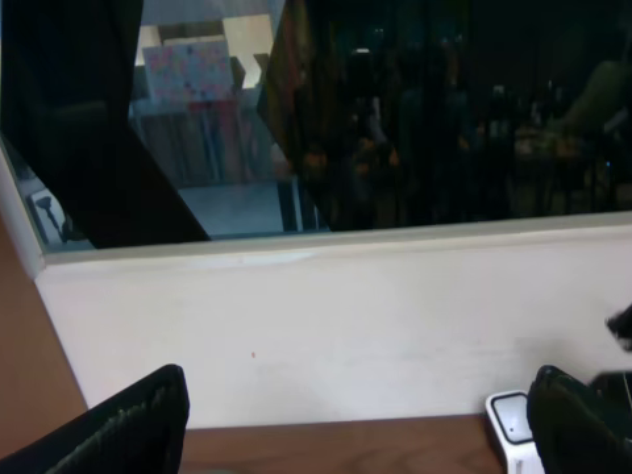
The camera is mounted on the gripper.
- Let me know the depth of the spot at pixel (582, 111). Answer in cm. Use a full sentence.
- The depth of the spot at pixel (582, 111) is 62.5cm.
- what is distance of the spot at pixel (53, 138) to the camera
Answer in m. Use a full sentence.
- The spot at pixel (53, 138) appears at a camera distance of 0.719m.
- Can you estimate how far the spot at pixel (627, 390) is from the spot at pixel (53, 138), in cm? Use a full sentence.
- The straight-line distance between the spot at pixel (53, 138) and the spot at pixel (627, 390) is 86.0cm.
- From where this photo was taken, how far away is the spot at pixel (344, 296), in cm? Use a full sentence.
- The camera is separated from the spot at pixel (344, 296) by 73.1cm.
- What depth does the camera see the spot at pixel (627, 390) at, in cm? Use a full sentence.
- The camera is separated from the spot at pixel (627, 390) by 40.8cm.
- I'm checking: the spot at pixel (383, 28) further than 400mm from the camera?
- Yes.
